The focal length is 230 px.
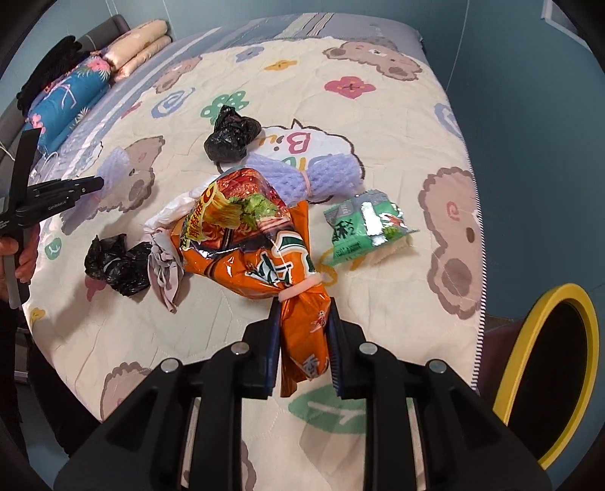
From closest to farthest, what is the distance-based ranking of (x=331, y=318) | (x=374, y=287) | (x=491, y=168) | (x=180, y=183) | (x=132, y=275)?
(x=331, y=318) < (x=374, y=287) < (x=132, y=275) < (x=180, y=183) < (x=491, y=168)

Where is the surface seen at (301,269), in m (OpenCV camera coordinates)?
(-0.001, 0.012, 0.113)

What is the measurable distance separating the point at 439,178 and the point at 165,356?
0.370 m

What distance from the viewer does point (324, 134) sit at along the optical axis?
11.28 inches

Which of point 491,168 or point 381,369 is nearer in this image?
point 381,369

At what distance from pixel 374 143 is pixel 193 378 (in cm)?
29.9

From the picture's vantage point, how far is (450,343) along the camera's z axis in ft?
0.547

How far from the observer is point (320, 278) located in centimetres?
11.5

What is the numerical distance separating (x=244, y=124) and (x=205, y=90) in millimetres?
262

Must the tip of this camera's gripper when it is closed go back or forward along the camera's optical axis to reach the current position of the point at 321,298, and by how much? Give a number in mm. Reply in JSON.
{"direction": "back", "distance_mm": 22}

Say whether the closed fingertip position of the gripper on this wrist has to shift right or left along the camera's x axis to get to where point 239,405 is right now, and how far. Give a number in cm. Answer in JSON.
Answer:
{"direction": "left", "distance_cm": 2.1}

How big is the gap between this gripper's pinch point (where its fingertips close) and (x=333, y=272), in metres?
0.086

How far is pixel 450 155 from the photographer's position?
0.838 feet

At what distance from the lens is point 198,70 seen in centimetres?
45.3

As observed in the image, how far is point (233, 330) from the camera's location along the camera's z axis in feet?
0.655

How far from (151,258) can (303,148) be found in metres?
0.225

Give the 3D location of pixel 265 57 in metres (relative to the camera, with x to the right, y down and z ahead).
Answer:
(-0.092, -0.443, 0.412)

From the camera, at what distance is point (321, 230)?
0.232m

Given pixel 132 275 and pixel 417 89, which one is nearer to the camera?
pixel 132 275

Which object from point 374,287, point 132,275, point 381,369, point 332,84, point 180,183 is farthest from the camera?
point 332,84

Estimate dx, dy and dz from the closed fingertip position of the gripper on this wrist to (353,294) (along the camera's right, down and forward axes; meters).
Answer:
(0.042, 0.007, 0.070)

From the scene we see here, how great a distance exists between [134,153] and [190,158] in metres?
0.179

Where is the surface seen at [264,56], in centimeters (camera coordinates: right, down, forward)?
(-9.4, -45.2, 41.5)

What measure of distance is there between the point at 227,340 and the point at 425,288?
7.46 inches

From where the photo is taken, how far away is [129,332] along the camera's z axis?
20.4 centimetres

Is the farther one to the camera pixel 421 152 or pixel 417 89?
pixel 417 89

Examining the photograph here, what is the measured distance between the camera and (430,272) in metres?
0.195
